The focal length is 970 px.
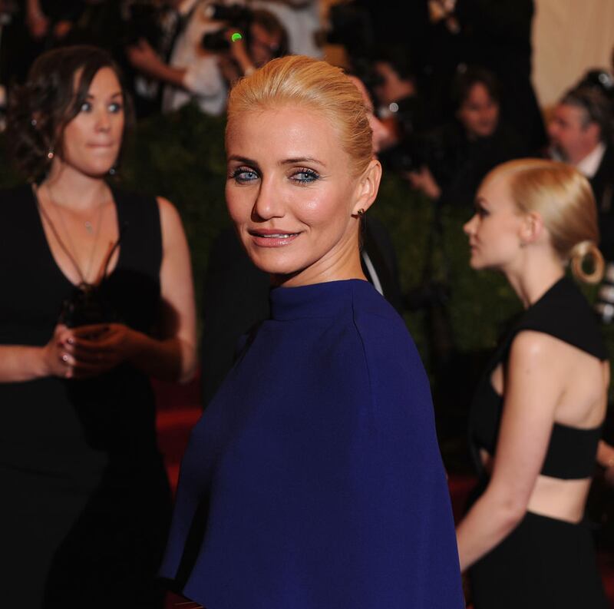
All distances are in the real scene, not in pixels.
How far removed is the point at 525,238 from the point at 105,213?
49.3 inches

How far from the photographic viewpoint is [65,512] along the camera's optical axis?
2600 millimetres

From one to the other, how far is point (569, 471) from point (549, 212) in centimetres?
74

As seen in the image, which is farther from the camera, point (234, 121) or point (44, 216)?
point (44, 216)

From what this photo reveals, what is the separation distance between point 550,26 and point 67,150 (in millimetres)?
6460

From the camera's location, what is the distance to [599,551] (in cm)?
475

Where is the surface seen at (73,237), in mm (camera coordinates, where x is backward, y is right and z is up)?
(-2838, -682, 195)

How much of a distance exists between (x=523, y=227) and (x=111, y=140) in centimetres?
124

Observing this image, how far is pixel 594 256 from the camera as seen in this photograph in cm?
304

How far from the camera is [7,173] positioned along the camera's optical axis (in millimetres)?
5363

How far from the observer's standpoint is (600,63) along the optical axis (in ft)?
27.4

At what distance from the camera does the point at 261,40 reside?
567 cm

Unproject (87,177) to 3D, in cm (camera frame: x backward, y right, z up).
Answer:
(-291, -66, 38)

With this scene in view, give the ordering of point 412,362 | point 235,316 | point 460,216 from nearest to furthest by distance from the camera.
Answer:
point 412,362, point 235,316, point 460,216

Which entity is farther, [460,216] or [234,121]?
[460,216]

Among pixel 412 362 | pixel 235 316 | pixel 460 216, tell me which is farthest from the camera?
pixel 460 216

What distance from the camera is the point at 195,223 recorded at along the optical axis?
5.79 meters

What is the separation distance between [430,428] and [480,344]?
13.6 feet

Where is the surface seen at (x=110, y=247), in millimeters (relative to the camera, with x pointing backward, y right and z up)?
(-2871, -579, 168)

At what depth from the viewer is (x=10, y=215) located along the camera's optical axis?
9.15 feet

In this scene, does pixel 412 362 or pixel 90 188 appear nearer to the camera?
pixel 412 362

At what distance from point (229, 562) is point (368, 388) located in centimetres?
36

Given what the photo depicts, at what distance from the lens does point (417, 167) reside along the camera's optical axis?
5.58 m
